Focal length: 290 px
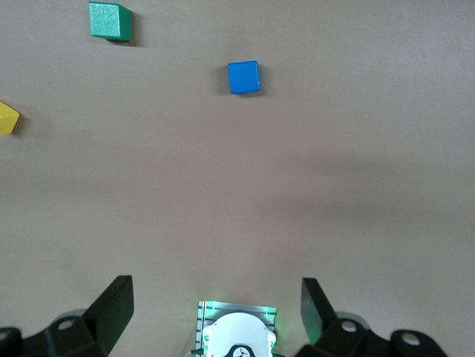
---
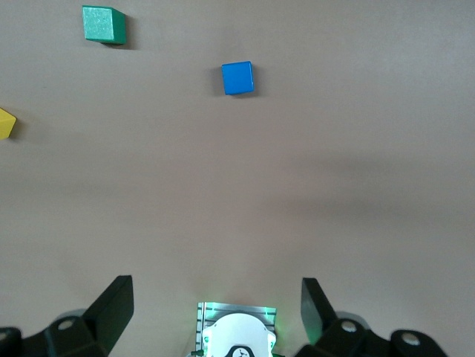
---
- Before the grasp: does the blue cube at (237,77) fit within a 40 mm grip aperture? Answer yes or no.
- No.
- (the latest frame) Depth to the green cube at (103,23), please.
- 458 mm.
